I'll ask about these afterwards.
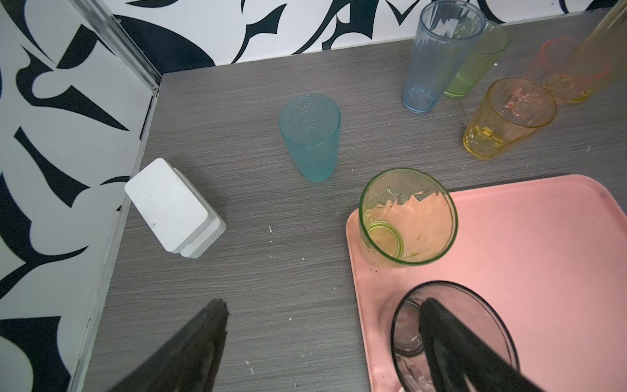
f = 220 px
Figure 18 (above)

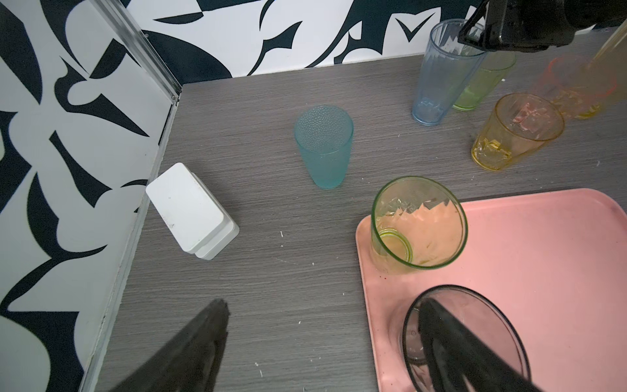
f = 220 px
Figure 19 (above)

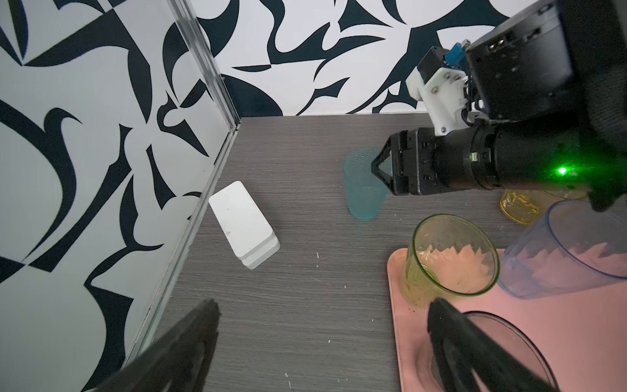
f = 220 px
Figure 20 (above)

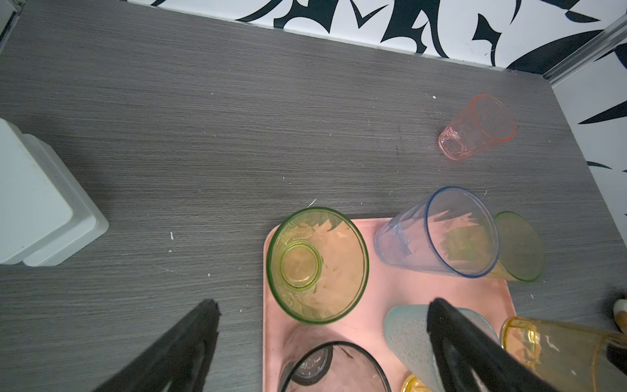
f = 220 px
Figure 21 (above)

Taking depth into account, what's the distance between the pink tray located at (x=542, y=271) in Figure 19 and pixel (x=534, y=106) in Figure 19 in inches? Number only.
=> 8.7
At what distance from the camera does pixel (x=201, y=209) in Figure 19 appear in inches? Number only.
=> 12.6
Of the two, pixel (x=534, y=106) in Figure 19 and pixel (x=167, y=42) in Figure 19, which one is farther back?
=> pixel (x=167, y=42) in Figure 19
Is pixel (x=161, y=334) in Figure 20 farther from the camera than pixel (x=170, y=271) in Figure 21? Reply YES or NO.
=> YES
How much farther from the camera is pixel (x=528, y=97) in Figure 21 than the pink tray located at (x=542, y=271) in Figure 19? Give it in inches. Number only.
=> 10.1
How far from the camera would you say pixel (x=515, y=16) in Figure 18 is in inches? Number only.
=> 20.3
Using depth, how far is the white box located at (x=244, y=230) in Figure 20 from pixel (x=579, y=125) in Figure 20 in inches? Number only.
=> 15.0
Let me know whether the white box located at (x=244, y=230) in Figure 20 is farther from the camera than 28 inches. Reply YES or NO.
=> NO
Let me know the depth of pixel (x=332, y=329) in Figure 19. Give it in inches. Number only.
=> 11.4
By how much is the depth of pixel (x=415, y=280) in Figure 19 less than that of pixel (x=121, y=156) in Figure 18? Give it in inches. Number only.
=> 5.7
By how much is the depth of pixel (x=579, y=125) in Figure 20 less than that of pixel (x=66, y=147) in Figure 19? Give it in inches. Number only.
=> 8.2
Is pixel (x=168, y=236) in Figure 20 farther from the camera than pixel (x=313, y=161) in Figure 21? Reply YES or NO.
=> YES
